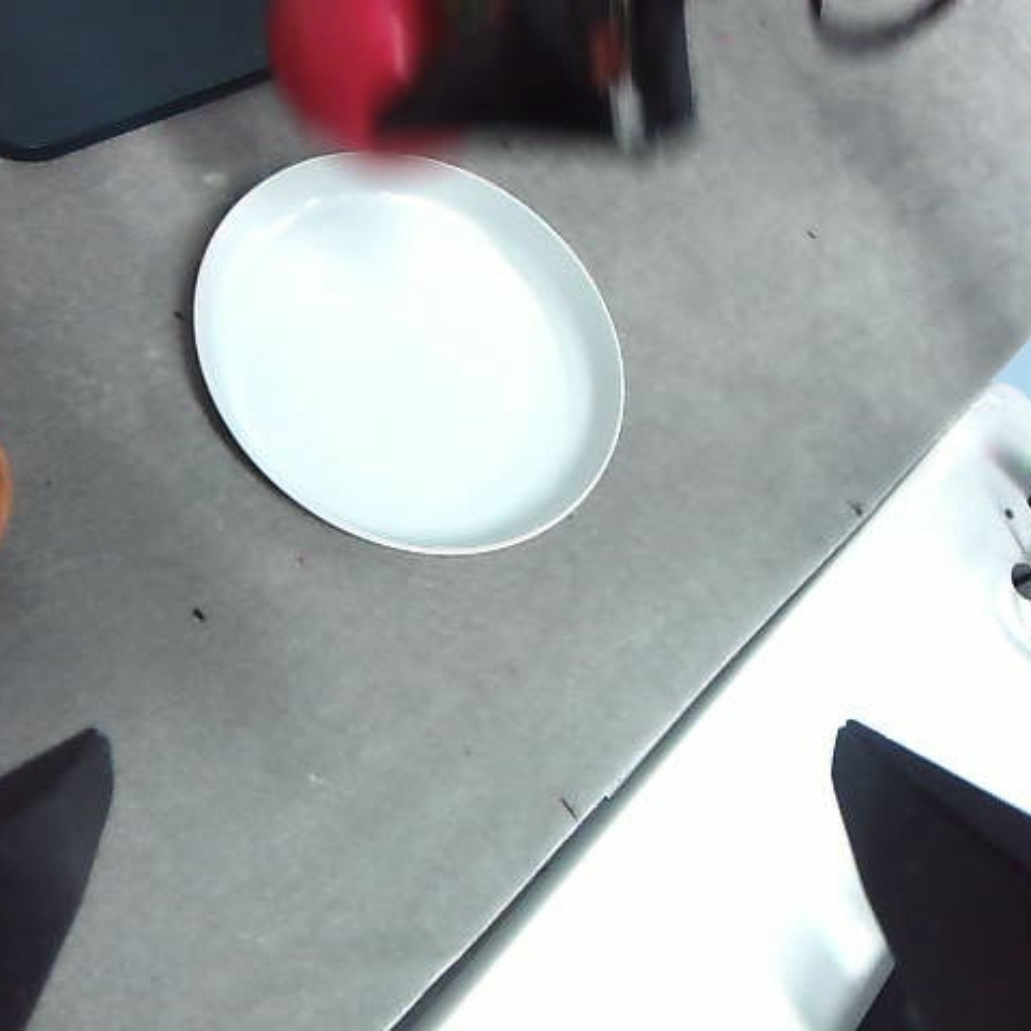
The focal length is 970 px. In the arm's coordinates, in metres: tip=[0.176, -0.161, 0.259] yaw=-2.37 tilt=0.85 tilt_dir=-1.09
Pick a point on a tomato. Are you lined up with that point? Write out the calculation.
Tomato: pixel (336, 54)
Going straight down, the gripper lands at: (261, 899)
Error right in the picture: about -0.015 m (as if seen from straight overhead; perspective puts the point's pixel right of the landing spot)
Error up in the picture: about 0.218 m
Picture right, in the arm's axes = (cos(yaw), sin(yaw)) = (cos(-2.37), sin(-2.37)) = (-0.717, -0.697)
Picture up, in the arm's axes = (-sin(yaw), cos(yaw)) = (0.697, -0.717)
Move = error right * picture right + error up * picture up = -0.015 * (-0.717, -0.697) + 0.218 * (0.697, -0.717) = (0.163, -0.146) m
Goal = tip + move = (0.176, -0.161) + (0.163, -0.146) = (0.339, -0.307) m
Length of the move = sqrt(0.163^2 + (-0.146)^2) = 0.219 m
Lined up (within 0.02 m)? 0.219 >= 0.02, so no
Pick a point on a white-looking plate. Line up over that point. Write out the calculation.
White-looking plate: pixel (407, 355)
Going straight down, the gripper lands at: (261, 899)
Error right in the picture: about 0.041 m
Error up in the picture: about 0.218 m
Picture right, in the arm's axes = (cos(yaw), sin(yaw)) = (cos(-2.37), sin(-2.37)) = (-0.717, -0.697)
Picture up, in the arm's axes = (-sin(yaw), cos(yaw)) = (0.697, -0.717)
Move = error right * picture right + error up * picture up = 0.041 * (-0.717, -0.697) + 0.218 * (0.697, -0.717) = (0.123, -0.185) m
Goal = tip + move = (0.176, -0.161) + (0.123, -0.185) = (0.299, -0.346) m
Length of the move = sqrt(0.123^2 + (-0.185)^2) = 0.222 m
Lined up before the move (within 0.02 m)? 0.222 >= 0.02, so no
